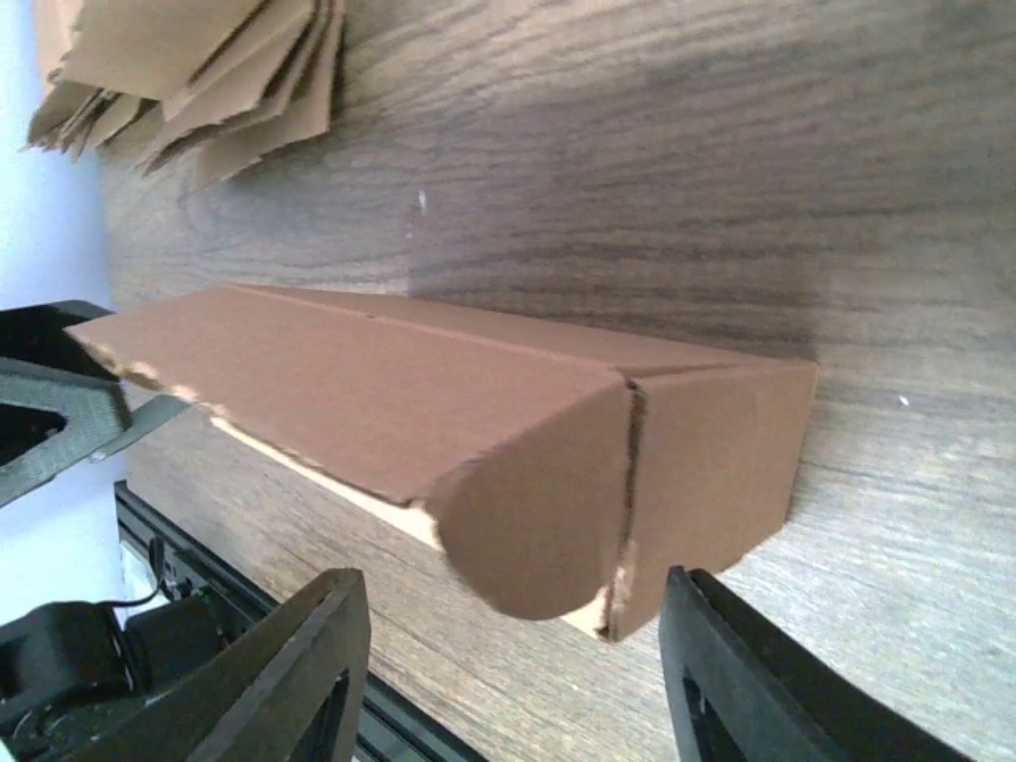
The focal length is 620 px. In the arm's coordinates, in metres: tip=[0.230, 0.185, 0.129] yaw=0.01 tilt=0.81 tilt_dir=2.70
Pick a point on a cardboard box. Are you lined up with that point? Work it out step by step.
Cardboard box: pixel (573, 461)
Going straight down, the gripper lands at: (571, 576)
Gap right in the image ≈ 0.001 m
Gap up in the image ≈ 0.021 m
Image right, in the arm's axes = (cos(yaw), sin(yaw)) = (cos(0.01), sin(0.01)) = (1.000, 0.010)
Image up, in the arm's axes = (-sin(yaw), cos(yaw)) = (-0.010, 1.000)
Move = gap right × image right + gap up × image up = 0.001 × (1.000, 0.010) + 0.021 × (-0.010, 1.000) = (0.001, 0.021) m
Goal = tip + move = (0.230, 0.185) + (0.001, 0.021) = (0.231, 0.206) m
Distance to move = √(0.001² + 0.021²) = 0.021 m
Lined up (within 0.02 m)? 0.021 ≥ 0.02, so no
